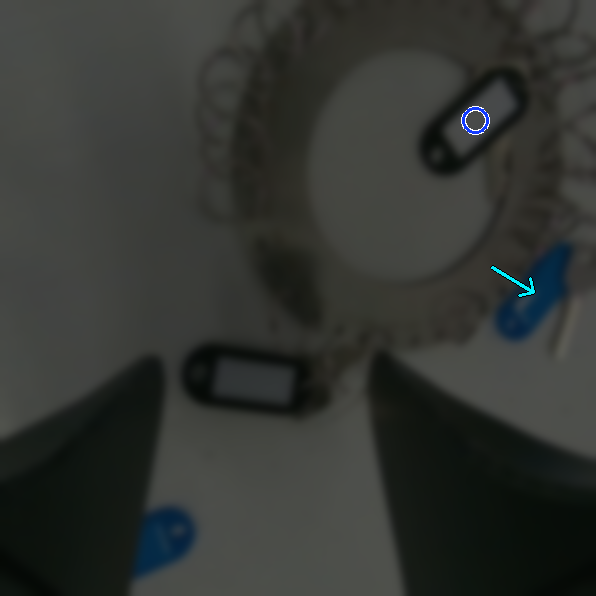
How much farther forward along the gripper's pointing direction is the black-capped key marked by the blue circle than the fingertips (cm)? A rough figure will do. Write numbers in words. ten centimetres
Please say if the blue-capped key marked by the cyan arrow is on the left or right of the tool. right
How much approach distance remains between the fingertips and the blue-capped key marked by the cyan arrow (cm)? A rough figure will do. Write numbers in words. seven centimetres
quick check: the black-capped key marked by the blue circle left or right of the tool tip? right
